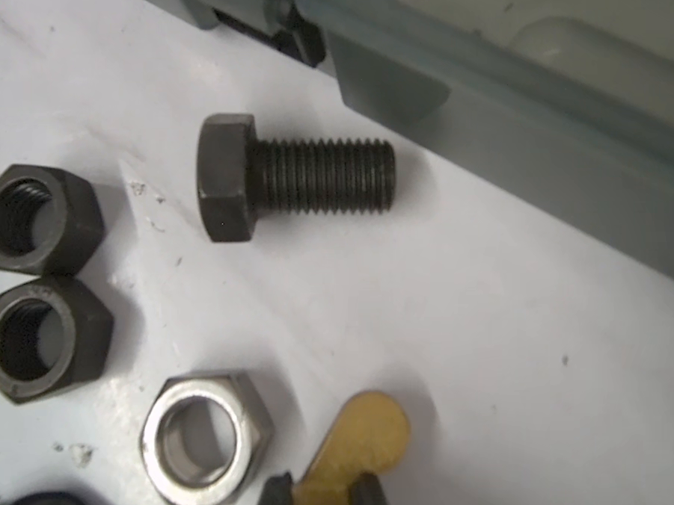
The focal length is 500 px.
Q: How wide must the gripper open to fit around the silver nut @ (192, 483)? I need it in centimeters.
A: 2.5
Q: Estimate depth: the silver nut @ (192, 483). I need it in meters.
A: 0.101
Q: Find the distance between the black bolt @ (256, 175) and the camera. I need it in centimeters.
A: 10.2
